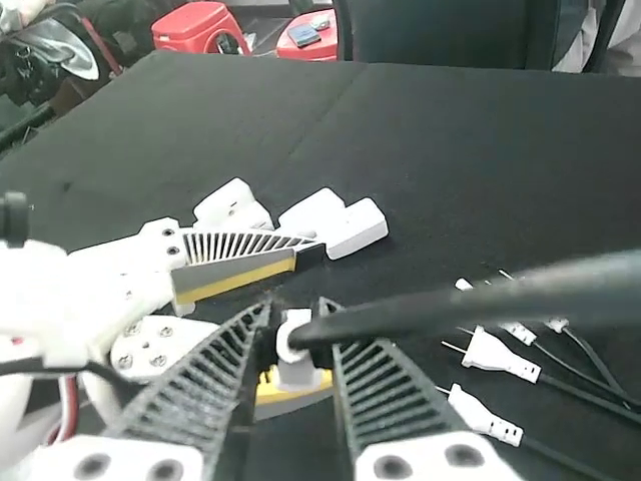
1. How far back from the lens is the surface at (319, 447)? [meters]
0.240
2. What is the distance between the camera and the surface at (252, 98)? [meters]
0.422
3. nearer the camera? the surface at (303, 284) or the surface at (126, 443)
surface at (126, 443)
